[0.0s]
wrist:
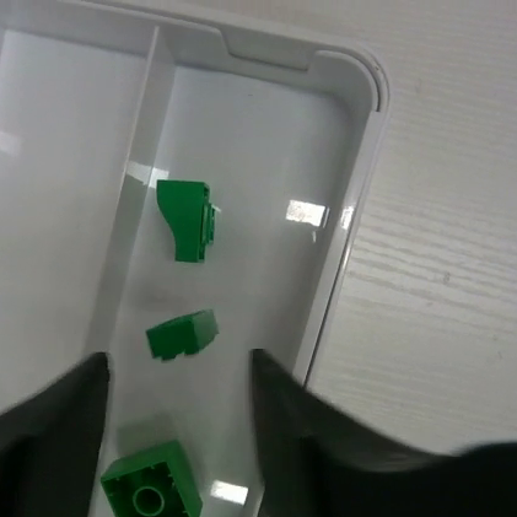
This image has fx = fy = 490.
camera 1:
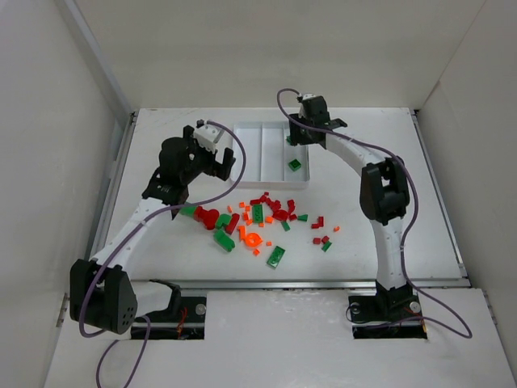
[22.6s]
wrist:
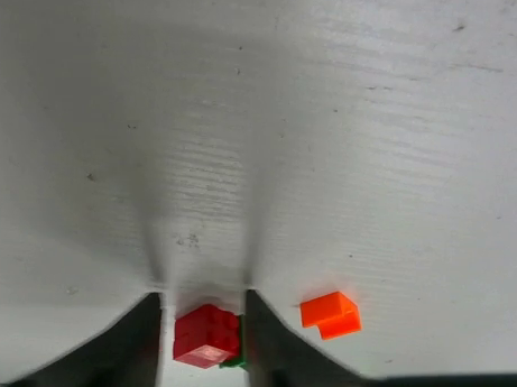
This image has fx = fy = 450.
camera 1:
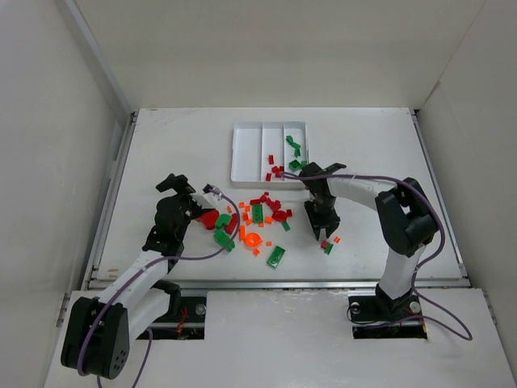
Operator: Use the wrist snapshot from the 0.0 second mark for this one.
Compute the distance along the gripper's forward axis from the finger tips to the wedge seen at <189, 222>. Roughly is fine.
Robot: Something like 6 cm.
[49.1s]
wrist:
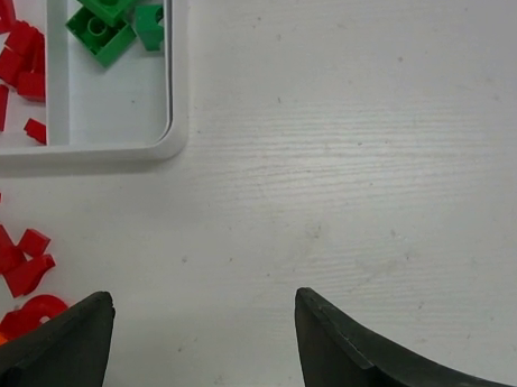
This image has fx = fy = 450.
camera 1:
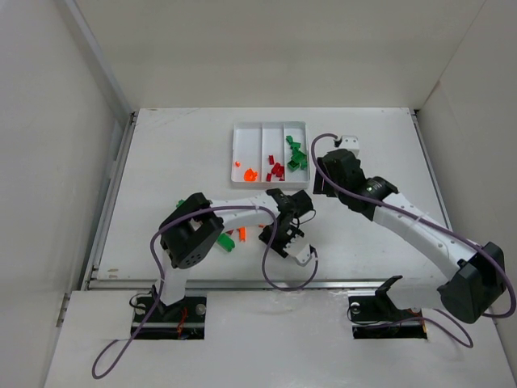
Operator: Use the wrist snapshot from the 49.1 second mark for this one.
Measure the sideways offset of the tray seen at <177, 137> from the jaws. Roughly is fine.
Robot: Looks like 2 cm left.
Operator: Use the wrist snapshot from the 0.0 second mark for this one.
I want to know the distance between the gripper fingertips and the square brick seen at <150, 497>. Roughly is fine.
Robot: roughly 8 cm
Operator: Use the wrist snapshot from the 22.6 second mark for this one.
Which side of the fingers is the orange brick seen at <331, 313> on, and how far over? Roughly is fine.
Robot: Roughly 5 cm right for the orange brick seen at <331, 313>.
